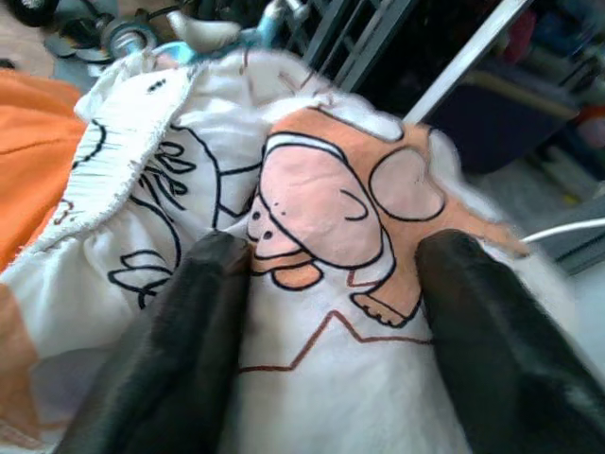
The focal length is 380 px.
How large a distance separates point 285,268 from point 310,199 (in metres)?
0.02

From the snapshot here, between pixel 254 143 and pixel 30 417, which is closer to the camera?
pixel 30 417

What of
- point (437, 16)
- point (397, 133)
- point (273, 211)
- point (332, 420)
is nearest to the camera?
point (332, 420)

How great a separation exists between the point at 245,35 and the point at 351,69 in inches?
12.81

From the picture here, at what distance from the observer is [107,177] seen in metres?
0.10

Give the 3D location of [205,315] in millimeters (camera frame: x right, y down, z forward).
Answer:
(-16, 16, 64)

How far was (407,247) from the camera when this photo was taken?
0.325ft

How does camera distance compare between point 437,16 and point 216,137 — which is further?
point 437,16

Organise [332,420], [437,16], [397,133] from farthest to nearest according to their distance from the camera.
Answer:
[437,16]
[397,133]
[332,420]

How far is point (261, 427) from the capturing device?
0.07 meters

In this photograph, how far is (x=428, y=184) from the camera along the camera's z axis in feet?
0.40

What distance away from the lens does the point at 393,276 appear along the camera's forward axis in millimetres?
92

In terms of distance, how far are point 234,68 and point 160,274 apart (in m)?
0.08

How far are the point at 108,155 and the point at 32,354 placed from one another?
0.06 metres

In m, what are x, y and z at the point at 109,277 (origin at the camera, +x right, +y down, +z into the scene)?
(-0.042, 0.013, 0.084)

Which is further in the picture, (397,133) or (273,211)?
(397,133)

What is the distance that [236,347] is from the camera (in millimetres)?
72

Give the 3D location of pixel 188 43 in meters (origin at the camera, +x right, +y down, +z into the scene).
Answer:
(-0.295, -0.470, 1.012)

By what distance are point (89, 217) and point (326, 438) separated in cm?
7.1

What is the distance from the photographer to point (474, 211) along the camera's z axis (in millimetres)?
124

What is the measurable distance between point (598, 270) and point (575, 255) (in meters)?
0.05

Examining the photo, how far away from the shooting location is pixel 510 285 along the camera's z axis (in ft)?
0.22

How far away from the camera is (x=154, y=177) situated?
0.10m
